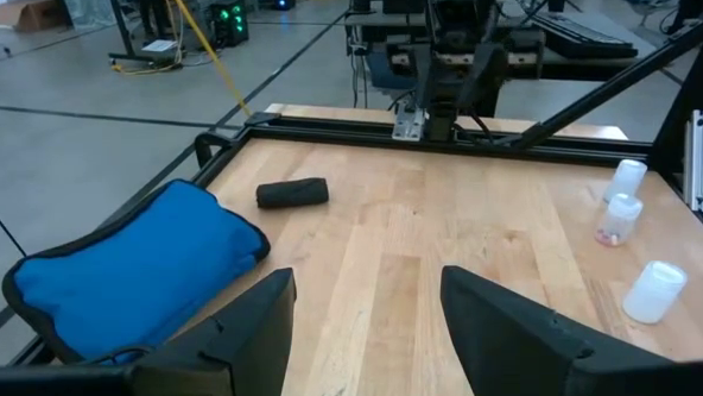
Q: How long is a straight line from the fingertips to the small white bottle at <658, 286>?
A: My estimate: 16.2 inches.
